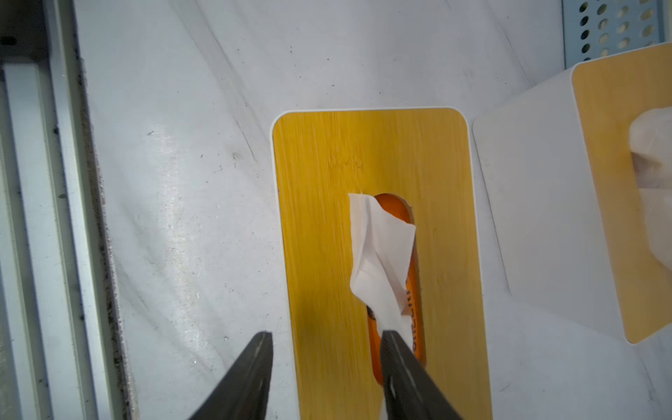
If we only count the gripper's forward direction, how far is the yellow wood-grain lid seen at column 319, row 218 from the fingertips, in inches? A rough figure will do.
2 inches ahead.
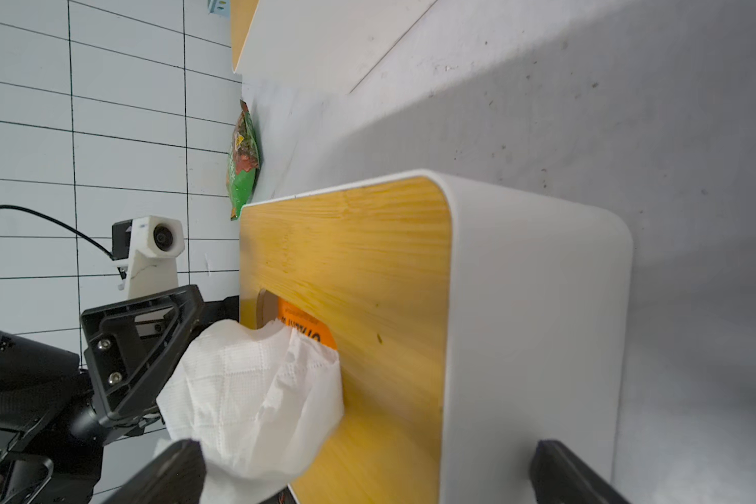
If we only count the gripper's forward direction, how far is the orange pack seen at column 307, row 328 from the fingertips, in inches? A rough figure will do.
2 inches ahead.
